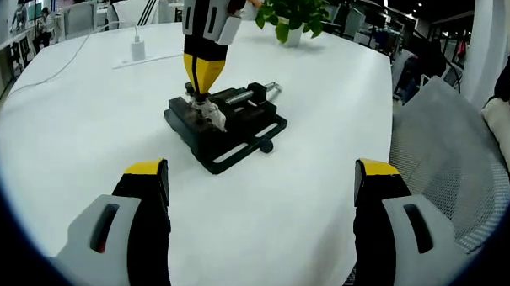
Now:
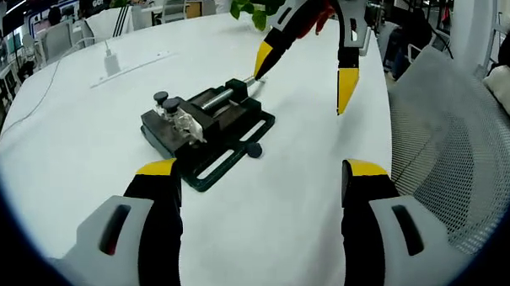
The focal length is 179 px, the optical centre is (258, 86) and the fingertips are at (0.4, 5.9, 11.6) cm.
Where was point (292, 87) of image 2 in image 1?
[305, 97]
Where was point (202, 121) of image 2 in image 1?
[226, 113]
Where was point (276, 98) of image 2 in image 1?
[289, 106]
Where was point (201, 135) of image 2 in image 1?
[223, 124]
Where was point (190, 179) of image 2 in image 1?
[205, 162]
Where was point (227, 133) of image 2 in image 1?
[245, 127]
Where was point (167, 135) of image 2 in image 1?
[193, 120]
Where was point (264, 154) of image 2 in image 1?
[274, 151]
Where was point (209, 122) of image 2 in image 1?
[232, 114]
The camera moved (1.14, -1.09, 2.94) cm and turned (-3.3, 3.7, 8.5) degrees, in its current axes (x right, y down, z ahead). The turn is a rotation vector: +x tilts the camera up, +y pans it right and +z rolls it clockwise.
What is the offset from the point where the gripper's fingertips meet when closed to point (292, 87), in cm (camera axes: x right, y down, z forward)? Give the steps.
In image 1: (305, 97)
Lens distortion: small
With the camera's turn undone = (305, 97) rotated by (3.3, -3.7, -8.5) degrees = (293, 81)
Disparity in y = 81 - 87 = -6 px, too small to triangulate
Depth ≈ 35.3 cm
Right of the camera ≈ 6.6 cm
Down from the camera ≈ 0.0 cm
From the fingertips = (right, down, depth) - fingertips = (6.6, 0.0, 35.3) - (0.4, 5.9, 11.6) = (6.2, -5.9, 23.7) cm
Between the fingers? no
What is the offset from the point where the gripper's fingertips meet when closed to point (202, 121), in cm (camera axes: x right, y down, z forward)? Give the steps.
In image 1: (226, 113)
Lens distortion: too large to triangulate
Depth ≈ 18.2 cm
Right of the camera ≈ -6.0 cm
Down from the camera ≈ 3.7 cm
From the fingertips = (right, down, depth) - fingertips = (-6.0, 3.7, 18.2) - (0.4, 5.9, 11.6) = (-6.4, -2.2, 6.6) cm
Between the fingers? no
